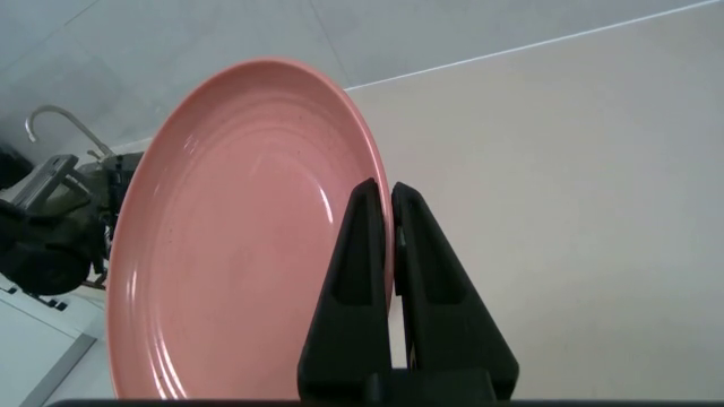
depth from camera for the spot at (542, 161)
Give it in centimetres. Estimated at 42.9 centimetres.
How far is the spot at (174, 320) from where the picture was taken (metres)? Looks like 0.177 metres.
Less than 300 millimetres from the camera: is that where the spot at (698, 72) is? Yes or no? no
